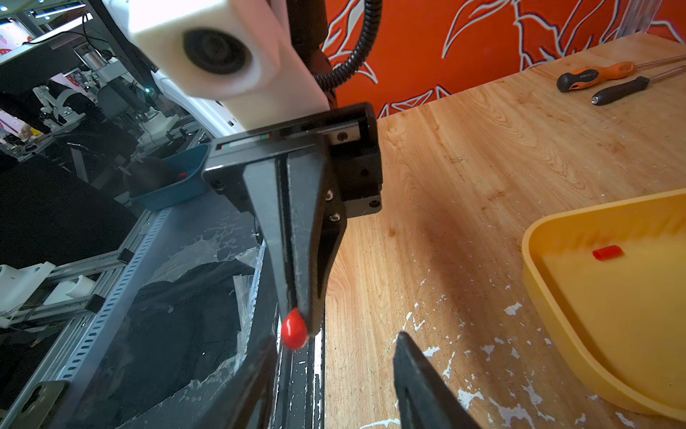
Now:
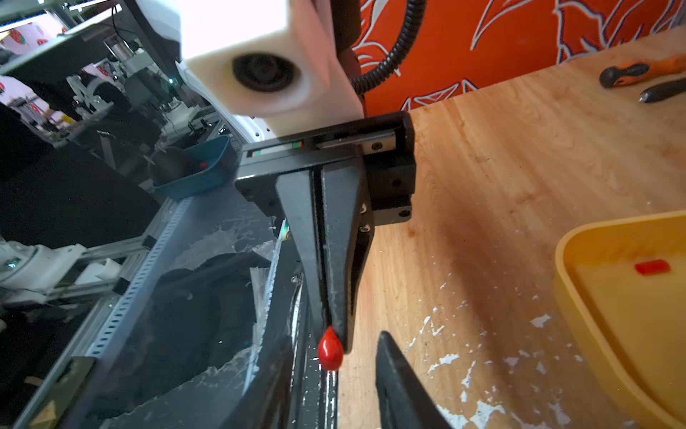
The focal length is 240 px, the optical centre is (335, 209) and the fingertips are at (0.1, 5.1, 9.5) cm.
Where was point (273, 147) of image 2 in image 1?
[242, 140]
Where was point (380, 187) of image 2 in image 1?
[349, 178]
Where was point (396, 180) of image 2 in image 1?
[364, 169]
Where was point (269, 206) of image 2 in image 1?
[241, 200]
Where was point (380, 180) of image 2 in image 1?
[348, 171]
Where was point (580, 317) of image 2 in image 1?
[546, 302]
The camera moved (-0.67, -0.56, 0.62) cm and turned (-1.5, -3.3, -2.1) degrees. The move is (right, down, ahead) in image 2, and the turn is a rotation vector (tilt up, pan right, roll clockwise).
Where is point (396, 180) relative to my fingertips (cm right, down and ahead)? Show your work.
Match in image 1: (364, 169)
Lens distortion: small, but non-square pixels can throw off triangulation
Depth ~ 14.5 cm
Right of the camera = (x - centre x) * depth / focal length = (396 - 335) * 14.5 / 240 = 3.7 cm
Down from the camera = (y - centre y) * depth / focal length = (180 - 209) * 14.5 / 240 = -1.8 cm
From the fingertips = (right, down, depth) - fingertips = (3.7, -1.8, 14.5) - (0.1, 5.1, 9.5) = (3.6, -6.9, 5.0) cm
Would the fingertips close on that exact spot? no
